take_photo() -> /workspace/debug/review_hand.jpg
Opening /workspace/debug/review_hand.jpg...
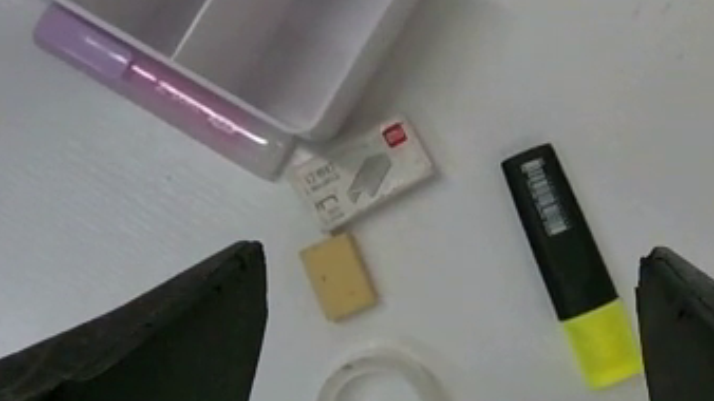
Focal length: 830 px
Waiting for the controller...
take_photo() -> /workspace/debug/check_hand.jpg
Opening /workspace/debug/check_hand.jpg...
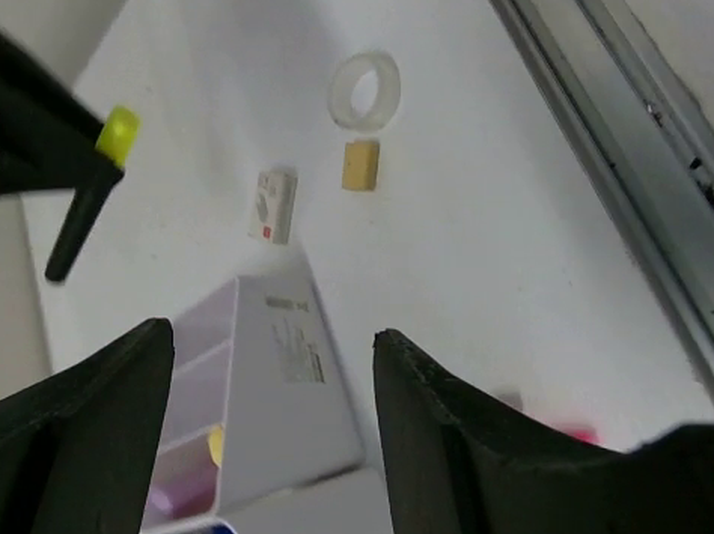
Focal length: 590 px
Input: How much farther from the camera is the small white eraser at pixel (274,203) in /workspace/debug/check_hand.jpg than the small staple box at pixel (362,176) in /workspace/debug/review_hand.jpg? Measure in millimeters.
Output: 114
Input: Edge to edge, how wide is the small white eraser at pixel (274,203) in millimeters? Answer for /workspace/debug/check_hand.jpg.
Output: 31
